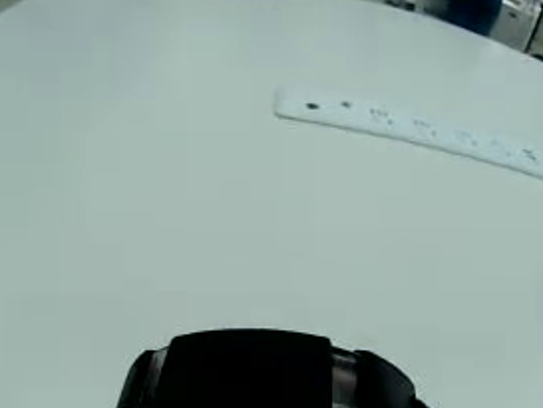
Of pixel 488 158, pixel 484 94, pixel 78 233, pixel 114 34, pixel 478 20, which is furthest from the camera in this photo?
pixel 478 20

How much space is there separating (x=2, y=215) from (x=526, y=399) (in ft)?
0.99

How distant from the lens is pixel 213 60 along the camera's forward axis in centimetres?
40.6

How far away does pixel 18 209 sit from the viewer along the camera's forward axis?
0.705 ft

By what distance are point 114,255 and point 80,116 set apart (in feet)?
0.49

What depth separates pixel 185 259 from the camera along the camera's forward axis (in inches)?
8.12

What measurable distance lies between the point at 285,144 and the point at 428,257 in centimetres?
12.8

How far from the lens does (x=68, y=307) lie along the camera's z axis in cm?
17.3

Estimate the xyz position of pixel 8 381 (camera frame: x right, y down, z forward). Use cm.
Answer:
(-11.1, 7.0, 14.0)

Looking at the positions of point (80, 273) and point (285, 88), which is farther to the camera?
point (285, 88)

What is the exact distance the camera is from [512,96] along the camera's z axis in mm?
525

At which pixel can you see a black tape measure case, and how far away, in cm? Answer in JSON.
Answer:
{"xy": [269, 405], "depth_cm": 6.9}

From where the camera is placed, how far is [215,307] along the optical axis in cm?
18.7

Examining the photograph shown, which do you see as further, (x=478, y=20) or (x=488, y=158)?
(x=478, y=20)

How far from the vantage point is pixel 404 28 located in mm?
670

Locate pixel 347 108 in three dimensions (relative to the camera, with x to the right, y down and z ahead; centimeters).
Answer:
(6.6, -8.5, 36.2)

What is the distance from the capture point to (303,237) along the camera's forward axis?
0.23 m

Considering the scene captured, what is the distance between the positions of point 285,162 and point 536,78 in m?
0.67
